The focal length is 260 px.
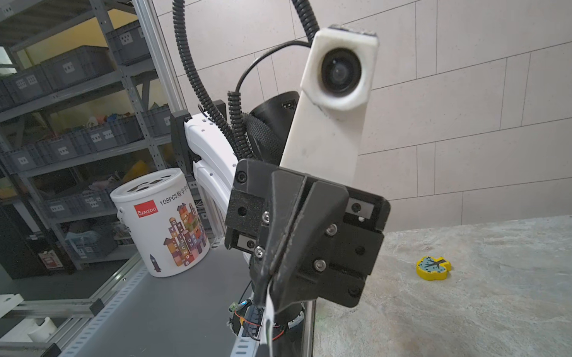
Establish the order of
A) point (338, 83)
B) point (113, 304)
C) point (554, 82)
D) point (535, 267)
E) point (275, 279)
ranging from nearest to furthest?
point (275, 279) < point (338, 83) < point (535, 267) < point (554, 82) < point (113, 304)

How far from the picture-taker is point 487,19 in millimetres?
532

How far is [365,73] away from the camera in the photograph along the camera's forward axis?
0.141m

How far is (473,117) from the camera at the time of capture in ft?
1.916

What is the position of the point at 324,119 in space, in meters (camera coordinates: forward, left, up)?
(0.151, -0.021, 0.030)

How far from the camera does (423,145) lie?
0.619m

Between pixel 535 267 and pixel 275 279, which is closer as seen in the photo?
pixel 275 279

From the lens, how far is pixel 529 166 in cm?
59.3

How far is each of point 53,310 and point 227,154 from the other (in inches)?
25.83

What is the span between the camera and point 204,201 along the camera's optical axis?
2.355ft

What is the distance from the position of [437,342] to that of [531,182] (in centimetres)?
45.0

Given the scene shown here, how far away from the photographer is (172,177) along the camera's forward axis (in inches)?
25.10

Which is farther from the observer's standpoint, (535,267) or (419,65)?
(419,65)

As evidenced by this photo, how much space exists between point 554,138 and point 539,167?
0.058 meters

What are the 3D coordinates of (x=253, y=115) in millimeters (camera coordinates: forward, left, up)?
(258, 32, 56)

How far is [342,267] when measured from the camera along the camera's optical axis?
15.7 centimetres

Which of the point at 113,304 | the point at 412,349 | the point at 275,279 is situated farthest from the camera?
the point at 113,304

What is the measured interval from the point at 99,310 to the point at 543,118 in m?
1.053

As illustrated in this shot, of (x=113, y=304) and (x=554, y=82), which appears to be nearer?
(x=554, y=82)

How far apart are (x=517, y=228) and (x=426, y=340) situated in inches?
13.31

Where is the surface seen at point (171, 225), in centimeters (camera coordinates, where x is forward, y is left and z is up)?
(61.9, 28.3, -11.0)

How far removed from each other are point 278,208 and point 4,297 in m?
0.982

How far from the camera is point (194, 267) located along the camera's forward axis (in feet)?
2.191
